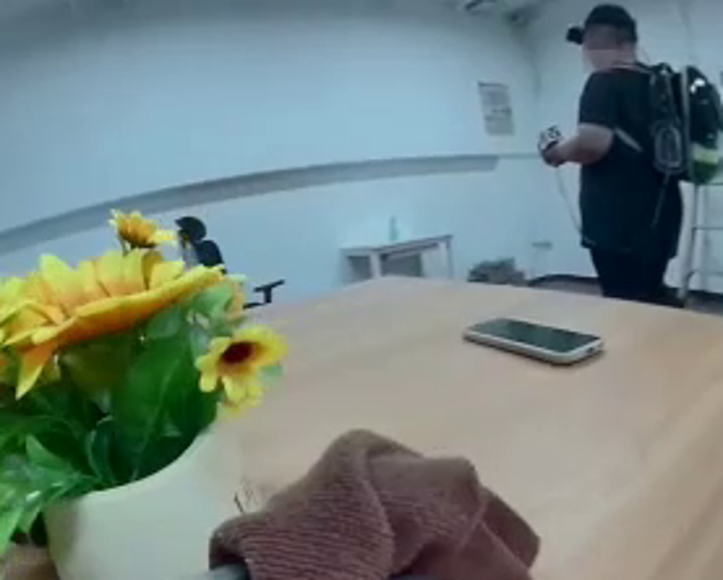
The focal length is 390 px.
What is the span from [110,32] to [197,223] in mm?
1823

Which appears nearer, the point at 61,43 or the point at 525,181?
the point at 61,43

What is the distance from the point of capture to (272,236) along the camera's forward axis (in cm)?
327.6

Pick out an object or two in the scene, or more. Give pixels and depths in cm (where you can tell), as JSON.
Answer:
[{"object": "brown cloth", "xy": [361, 536]}, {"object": "potted plant", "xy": [87, 390]}, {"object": "dark phone", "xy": [533, 340], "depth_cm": 44.8}, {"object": "backpack", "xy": [669, 124]}]

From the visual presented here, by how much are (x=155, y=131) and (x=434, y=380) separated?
317.1 centimetres

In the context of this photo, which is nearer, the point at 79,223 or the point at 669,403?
the point at 669,403

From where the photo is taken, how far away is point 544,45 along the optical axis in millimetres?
4028

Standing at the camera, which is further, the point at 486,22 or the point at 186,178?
the point at 486,22

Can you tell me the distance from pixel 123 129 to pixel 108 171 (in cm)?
34.4

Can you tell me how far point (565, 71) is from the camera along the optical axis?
12.840ft

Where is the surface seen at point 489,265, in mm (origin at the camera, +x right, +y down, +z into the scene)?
(1360, -283, 4189)

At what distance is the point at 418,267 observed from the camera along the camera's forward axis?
3905 mm

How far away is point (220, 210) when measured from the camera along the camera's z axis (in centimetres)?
307.7

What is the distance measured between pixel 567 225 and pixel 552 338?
14.638 feet

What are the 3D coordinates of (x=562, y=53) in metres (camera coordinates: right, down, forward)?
(2.156, -2.574, 3.870)

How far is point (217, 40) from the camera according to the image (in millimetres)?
2891

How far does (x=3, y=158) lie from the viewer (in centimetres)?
224.4

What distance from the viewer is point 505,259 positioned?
14.301ft
